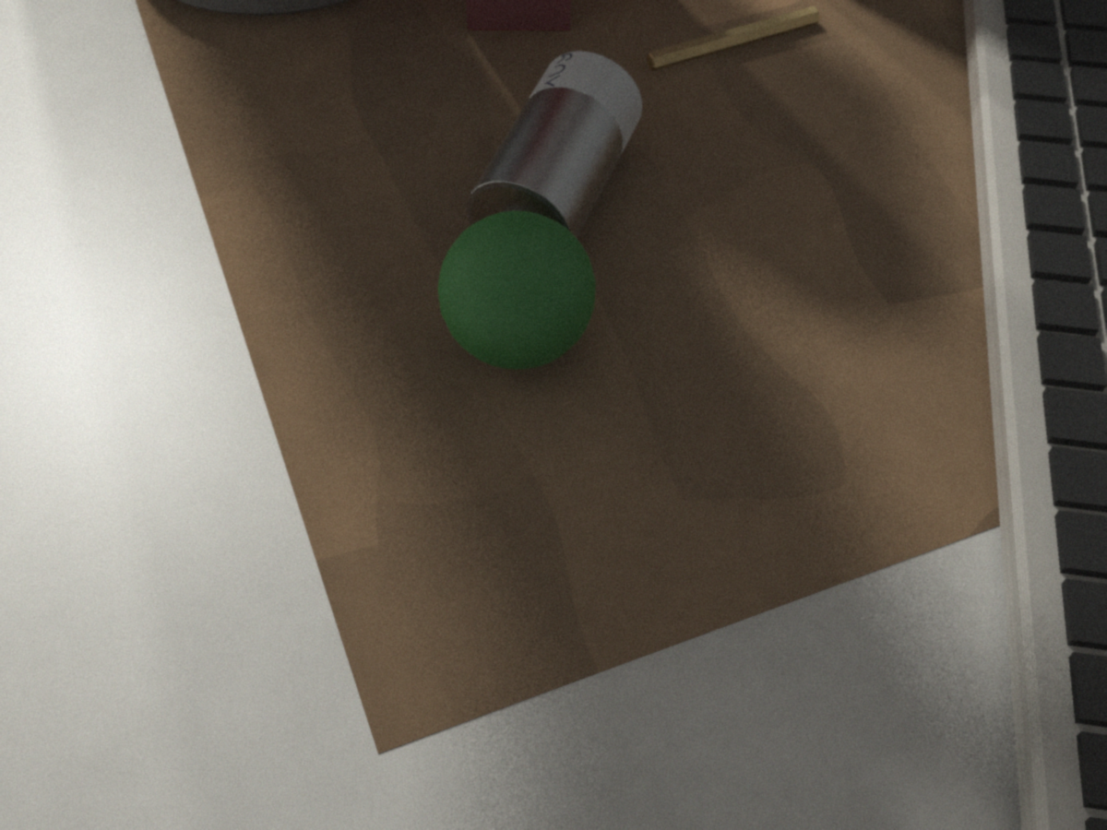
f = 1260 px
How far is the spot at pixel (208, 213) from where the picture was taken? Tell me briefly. About 15.2 inches from the camera.
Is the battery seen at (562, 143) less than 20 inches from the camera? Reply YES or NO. YES
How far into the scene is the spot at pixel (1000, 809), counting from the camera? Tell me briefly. About 11.1 inches from the camera.
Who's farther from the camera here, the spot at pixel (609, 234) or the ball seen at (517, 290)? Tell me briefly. The spot at pixel (609, 234) is the more distant one.
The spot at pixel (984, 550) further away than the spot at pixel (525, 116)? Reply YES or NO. NO
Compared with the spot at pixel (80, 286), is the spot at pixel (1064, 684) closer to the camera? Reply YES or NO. YES
